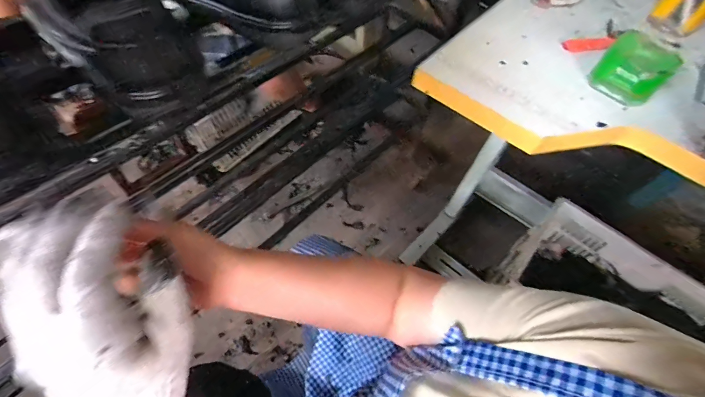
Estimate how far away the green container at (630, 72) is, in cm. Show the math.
Edge pixels: (655, 41), (612, 99)
Physical size ≈ 10.7 cm
Size in pixels = sqrt((655 - 612)^2 + (99 - 41)^2) = 72 px
Focal length ≈ 340 px
Distance = focal length * physical size / size in pixels = 340 * 10.7 / 72 = 50.5 cm
